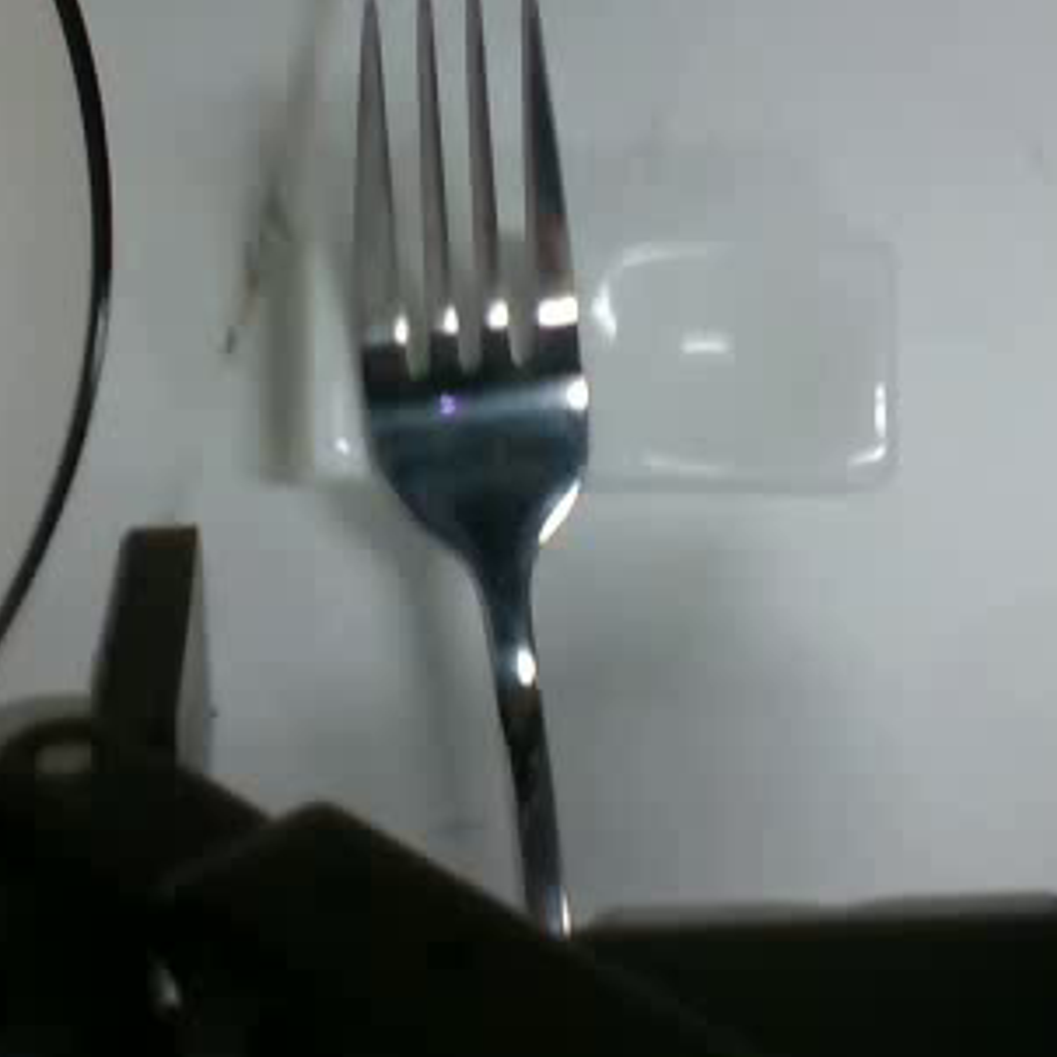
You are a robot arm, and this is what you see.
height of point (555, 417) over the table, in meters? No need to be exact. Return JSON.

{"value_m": 0.02}

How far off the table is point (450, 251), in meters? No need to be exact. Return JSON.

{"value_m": 0.02}

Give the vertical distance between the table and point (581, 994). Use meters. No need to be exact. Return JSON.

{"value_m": 0.17}

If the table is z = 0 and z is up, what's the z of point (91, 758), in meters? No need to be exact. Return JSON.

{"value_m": 0.14}

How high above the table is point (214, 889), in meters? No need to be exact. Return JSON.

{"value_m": 0.16}

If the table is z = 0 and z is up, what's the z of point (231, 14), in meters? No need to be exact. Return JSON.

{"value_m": 0.00}

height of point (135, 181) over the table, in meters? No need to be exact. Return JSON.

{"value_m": 0.00}

